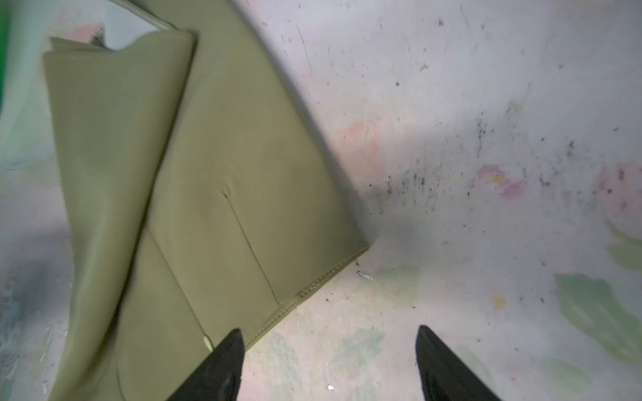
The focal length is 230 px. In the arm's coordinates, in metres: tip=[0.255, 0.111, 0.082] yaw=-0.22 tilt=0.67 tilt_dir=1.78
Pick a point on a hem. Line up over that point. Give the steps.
Hem: at (313, 284)
Spot straight below the gripper: (356, 294)
Gap right in the image ~ -0.032 m
Gap up in the image ~ 0.004 m
Image right, in the arm's axes = (cos(yaw), sin(yaw)) = (cos(-0.22), sin(-0.22)) = (0.976, -0.218)
Image up, in the arm's axes = (-sin(yaw), cos(yaw)) = (0.218, 0.976)
Move = gap right * image right + gap up * image up = -0.032 * (0.976, -0.218) + 0.004 * (0.218, 0.976) = (-0.030, 0.011) m
New position = tip + move = (0.255, 0.111) + (-0.030, 0.011) = (0.225, 0.122) m
Distance to move = sqrt((-0.030)**2 + 0.011**2) = 0.032 m
Already lined up (within 0.02 m)? 0.032 >= 0.02, so no
